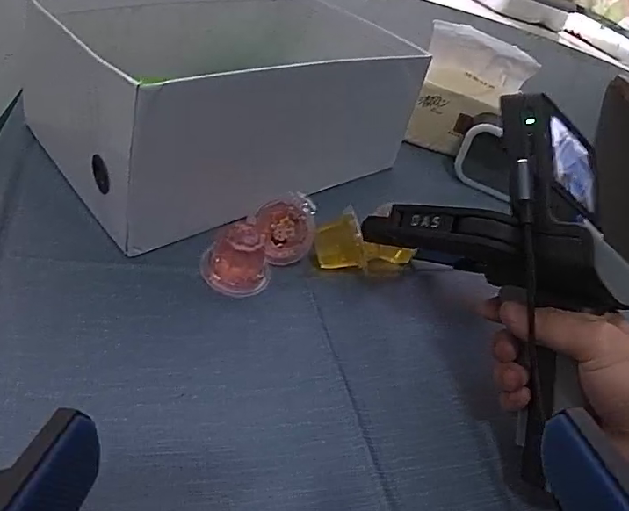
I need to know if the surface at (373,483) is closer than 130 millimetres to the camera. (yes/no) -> No
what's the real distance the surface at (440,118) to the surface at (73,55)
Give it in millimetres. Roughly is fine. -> 376 millimetres
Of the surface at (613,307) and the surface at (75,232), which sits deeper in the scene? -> The surface at (75,232)
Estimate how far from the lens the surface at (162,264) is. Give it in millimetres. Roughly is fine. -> 341 millimetres
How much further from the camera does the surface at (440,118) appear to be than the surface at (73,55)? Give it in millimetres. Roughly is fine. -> 241 millimetres
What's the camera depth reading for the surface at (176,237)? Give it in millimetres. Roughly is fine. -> 357 millimetres
